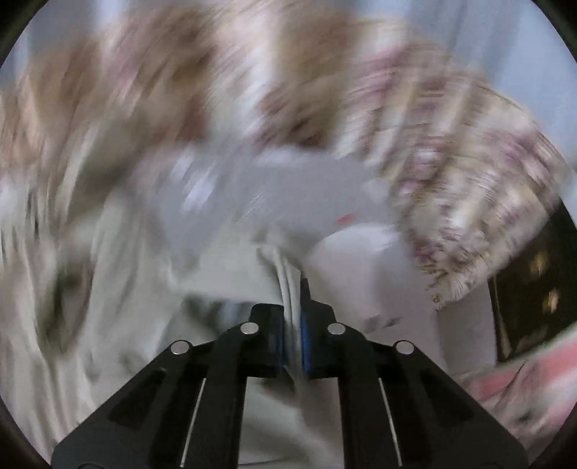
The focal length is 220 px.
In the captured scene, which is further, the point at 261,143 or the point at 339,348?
the point at 261,143

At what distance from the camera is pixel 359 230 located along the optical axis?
252 mm

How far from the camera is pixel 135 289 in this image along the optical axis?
0.16 meters

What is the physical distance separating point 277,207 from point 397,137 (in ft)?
0.91

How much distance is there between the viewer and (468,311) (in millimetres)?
571

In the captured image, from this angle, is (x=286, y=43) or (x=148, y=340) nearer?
(x=148, y=340)

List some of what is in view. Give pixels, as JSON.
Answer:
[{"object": "pink cloth", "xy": [522, 389]}, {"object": "jacket", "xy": [286, 281]}]

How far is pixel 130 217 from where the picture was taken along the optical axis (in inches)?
7.71

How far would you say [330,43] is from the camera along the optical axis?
0.951ft

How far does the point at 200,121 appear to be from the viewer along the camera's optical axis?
400mm

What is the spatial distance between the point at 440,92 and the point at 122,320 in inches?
21.37

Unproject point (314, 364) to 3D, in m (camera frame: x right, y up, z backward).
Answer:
(0.009, -0.046, -0.066)

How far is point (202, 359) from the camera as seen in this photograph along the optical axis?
0.215ft

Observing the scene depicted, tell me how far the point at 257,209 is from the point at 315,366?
0.20 m

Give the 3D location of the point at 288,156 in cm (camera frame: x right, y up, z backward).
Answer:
(-0.1, 11.4, -32.5)

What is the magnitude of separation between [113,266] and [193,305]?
3.60 inches

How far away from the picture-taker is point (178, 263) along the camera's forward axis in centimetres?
19.1

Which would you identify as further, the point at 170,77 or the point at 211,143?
the point at 211,143
